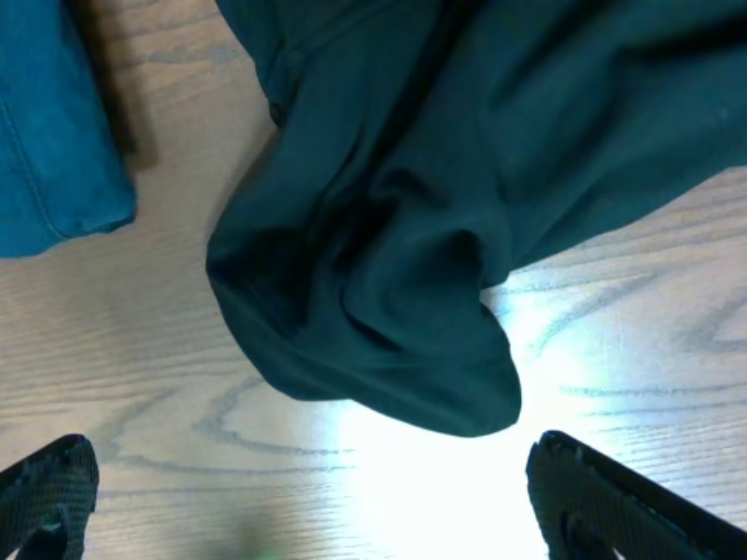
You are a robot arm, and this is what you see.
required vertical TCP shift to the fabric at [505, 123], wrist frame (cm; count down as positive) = -3
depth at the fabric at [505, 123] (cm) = 24
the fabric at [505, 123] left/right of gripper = right
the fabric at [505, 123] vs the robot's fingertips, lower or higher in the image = higher
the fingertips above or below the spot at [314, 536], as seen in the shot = above
